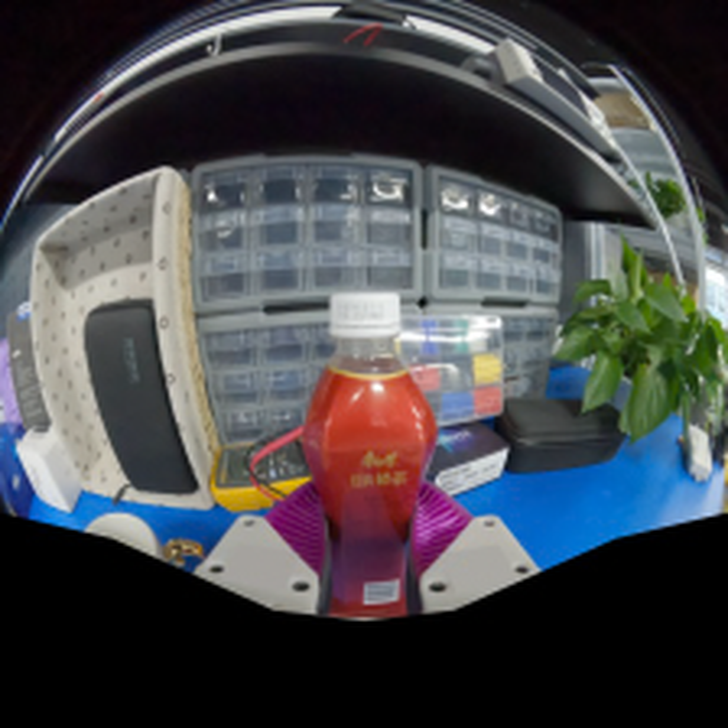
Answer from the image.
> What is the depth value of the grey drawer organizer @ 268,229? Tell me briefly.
Maybe 27.6 centimetres.
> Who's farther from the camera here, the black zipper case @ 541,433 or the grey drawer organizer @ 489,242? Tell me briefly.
It's the grey drawer organizer.
